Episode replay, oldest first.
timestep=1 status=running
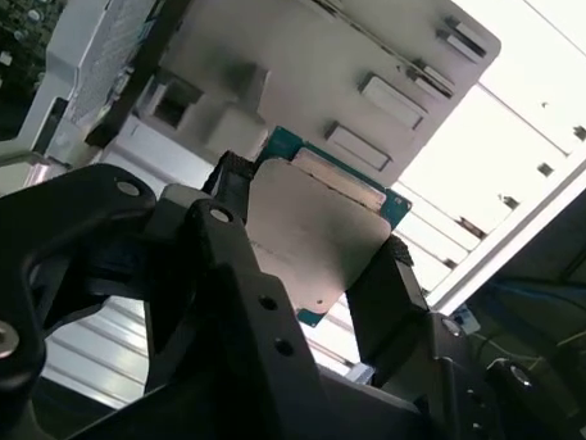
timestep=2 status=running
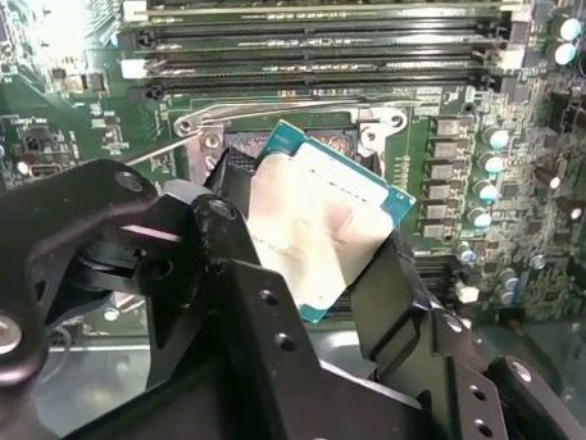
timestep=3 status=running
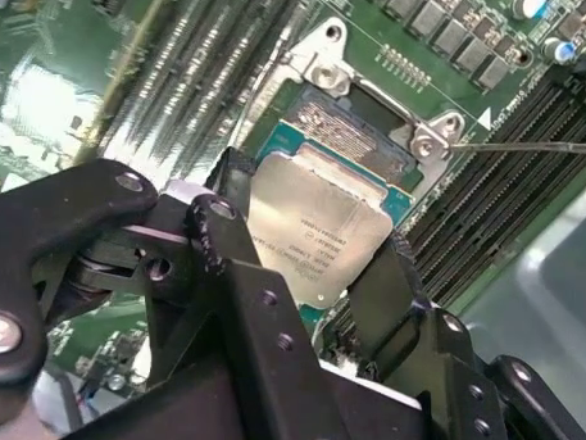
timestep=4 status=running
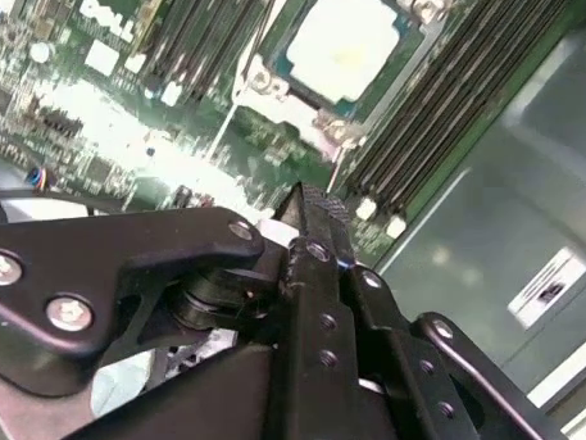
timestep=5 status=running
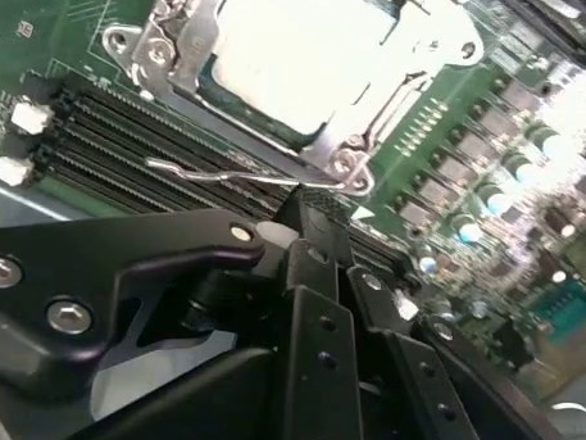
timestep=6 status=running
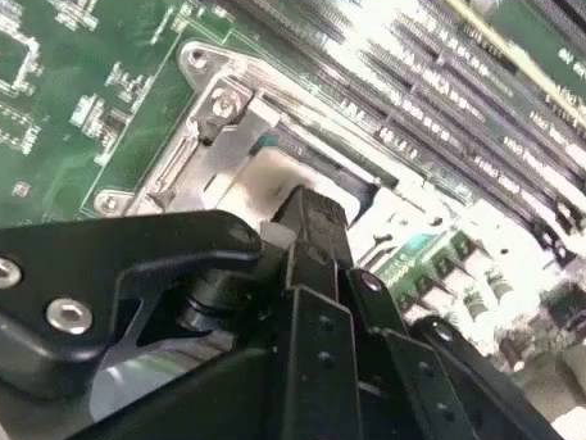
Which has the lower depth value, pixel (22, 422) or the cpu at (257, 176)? pixel (22, 422)
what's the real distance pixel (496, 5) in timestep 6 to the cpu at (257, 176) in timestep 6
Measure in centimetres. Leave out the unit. 8.1
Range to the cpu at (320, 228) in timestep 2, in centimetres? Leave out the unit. 14.7
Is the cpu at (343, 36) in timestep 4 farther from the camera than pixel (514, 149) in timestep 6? Yes
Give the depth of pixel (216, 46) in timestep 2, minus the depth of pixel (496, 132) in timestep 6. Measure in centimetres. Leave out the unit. 4.9
